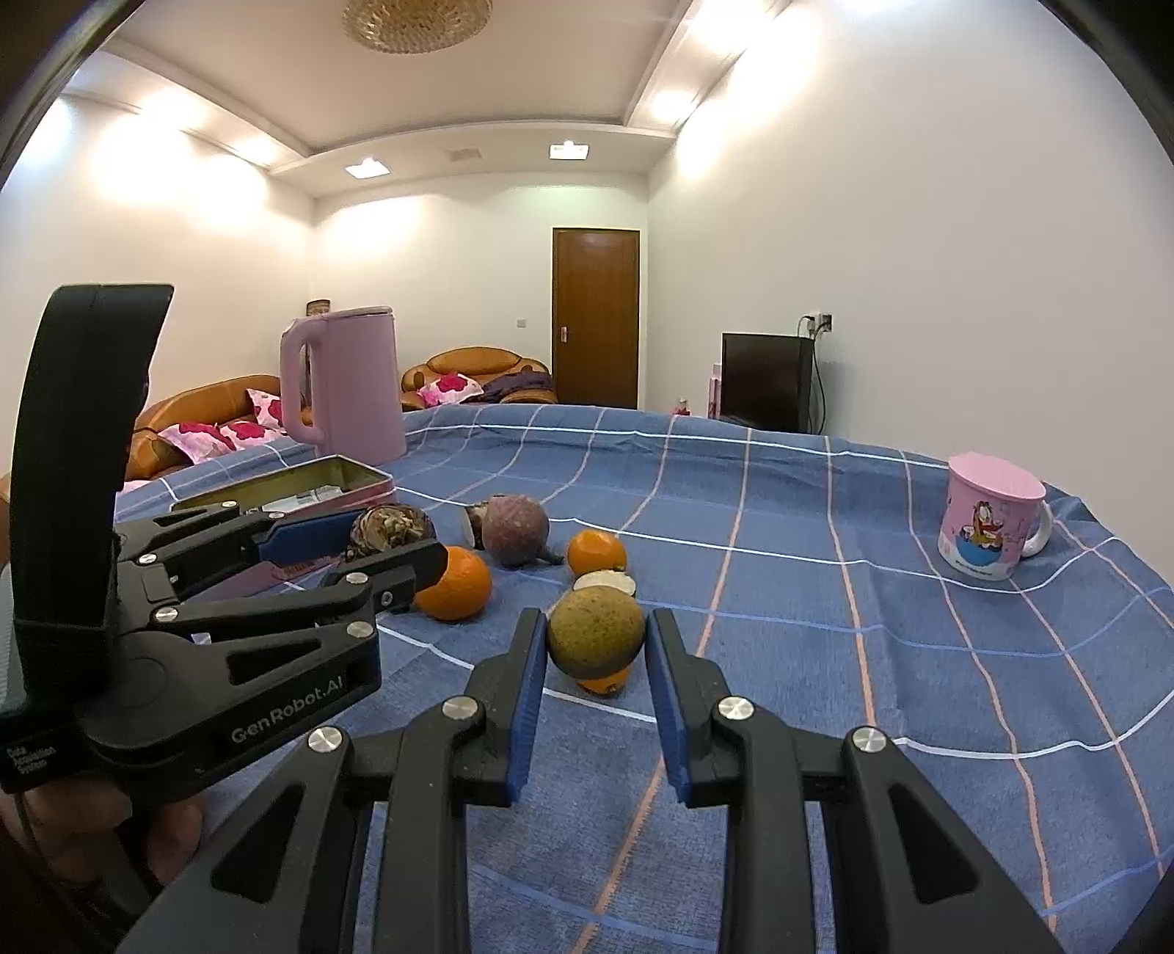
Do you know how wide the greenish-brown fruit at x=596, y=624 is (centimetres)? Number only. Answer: 2.4
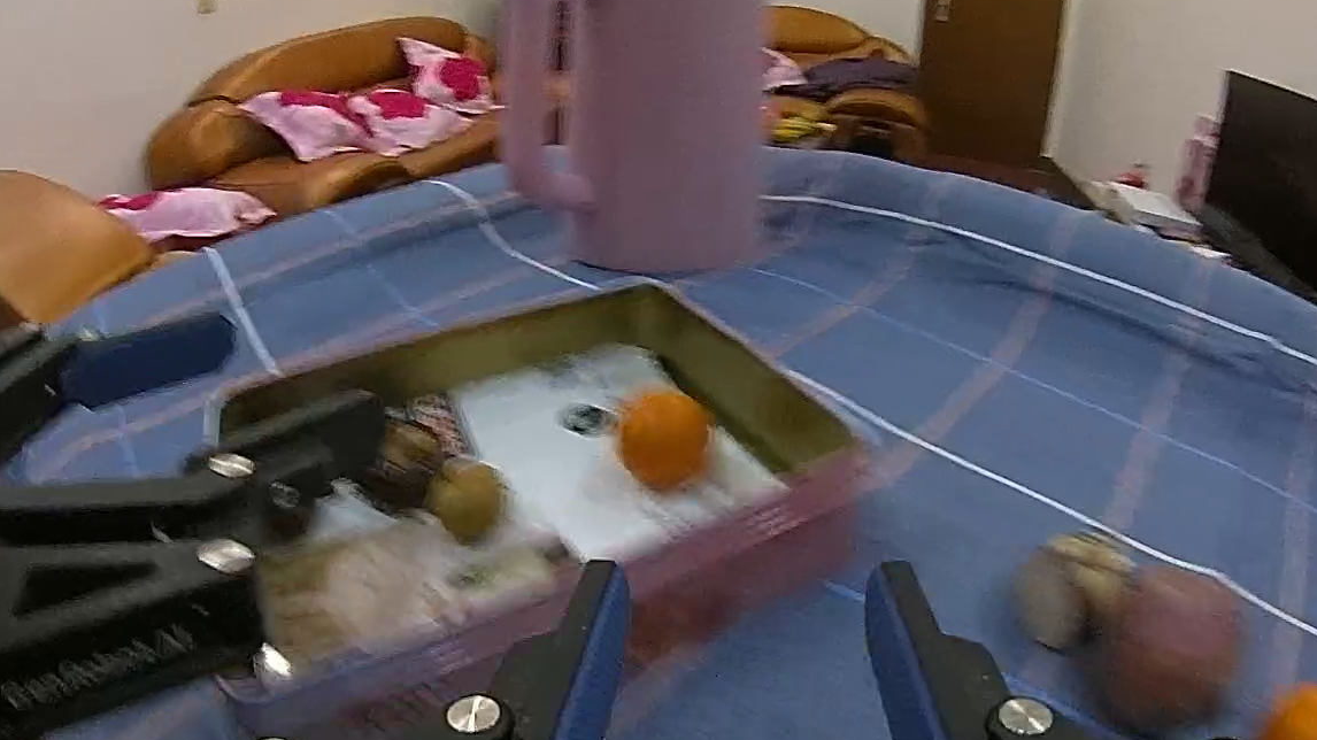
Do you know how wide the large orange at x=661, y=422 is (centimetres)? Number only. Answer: 3.3
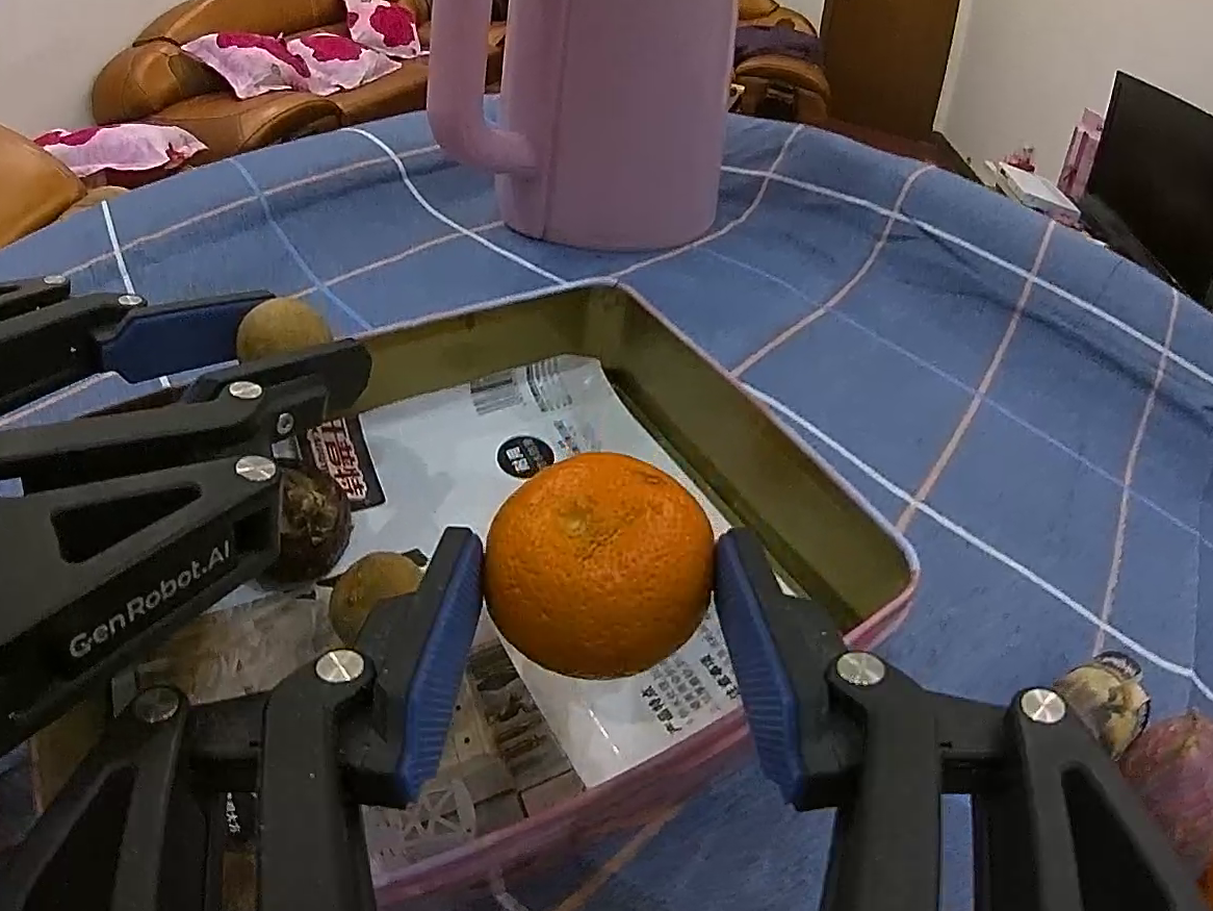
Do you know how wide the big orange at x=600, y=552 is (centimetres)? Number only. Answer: 4.2
